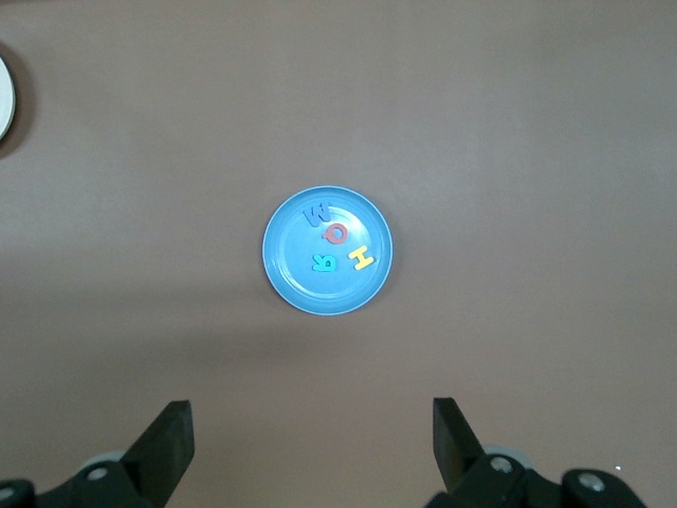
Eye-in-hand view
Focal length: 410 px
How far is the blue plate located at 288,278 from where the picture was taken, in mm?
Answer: 641 mm.
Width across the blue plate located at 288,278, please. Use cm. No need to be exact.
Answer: 20 cm.
